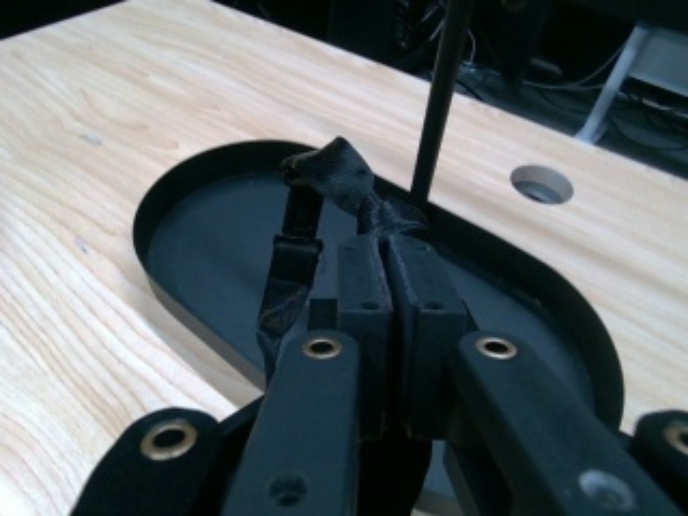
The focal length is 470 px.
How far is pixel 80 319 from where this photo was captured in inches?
10.56

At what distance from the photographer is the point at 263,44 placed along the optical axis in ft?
1.70

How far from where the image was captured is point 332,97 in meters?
0.45

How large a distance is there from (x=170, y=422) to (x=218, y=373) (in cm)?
19.8

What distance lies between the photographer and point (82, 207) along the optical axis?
33.0 cm

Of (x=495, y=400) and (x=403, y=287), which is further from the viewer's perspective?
(x=403, y=287)

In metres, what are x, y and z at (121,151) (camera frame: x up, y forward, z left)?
(0.086, 0.377, 0.180)

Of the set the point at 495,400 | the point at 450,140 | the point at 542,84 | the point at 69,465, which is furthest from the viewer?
the point at 542,84

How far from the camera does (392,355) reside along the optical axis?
0.08 meters

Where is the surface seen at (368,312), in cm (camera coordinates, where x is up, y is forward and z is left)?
(-0.9, 7.9, -0.4)

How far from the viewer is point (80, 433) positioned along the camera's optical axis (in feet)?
0.74

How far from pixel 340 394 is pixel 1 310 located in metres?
0.29

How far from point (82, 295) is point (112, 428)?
9.1 cm

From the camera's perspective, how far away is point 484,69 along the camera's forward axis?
178.1 centimetres

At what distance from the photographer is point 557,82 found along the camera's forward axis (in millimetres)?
1724

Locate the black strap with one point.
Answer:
(302, 218)

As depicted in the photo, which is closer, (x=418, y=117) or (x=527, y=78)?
(x=418, y=117)

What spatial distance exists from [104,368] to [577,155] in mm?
390
